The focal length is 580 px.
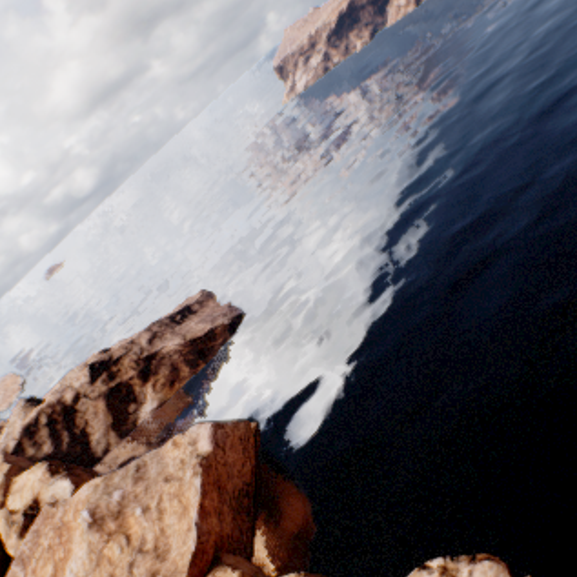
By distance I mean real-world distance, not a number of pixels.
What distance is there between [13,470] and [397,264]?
174 ft

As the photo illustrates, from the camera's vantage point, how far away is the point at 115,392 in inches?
3130

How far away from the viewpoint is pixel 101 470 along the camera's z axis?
76.3m

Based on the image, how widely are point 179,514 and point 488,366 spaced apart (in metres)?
26.2

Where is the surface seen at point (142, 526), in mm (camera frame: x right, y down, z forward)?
(-11909, 19698, 46165)

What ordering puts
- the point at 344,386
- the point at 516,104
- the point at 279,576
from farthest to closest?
1. the point at 516,104
2. the point at 344,386
3. the point at 279,576

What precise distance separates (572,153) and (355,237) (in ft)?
93.6

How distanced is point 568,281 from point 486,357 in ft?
28.3

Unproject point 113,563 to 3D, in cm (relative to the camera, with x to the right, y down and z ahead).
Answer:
(-1432, 2270, 4595)

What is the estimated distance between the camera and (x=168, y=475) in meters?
48.4

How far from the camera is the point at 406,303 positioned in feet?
188

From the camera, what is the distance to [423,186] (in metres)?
76.7

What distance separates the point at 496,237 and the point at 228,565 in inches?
1499

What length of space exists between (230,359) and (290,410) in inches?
819

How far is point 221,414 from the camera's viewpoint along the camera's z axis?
216 ft

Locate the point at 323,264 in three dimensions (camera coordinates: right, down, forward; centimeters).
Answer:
(476, -272, 7908)

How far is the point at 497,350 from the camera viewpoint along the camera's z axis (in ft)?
143

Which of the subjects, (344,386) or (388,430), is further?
(344,386)

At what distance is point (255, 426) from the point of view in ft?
176

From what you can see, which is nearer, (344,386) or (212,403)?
(344,386)

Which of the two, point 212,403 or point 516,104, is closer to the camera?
point 212,403

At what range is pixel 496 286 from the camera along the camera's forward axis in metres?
49.9

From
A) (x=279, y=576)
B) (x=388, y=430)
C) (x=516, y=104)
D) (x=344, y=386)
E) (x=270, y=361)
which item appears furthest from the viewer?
(x=516, y=104)
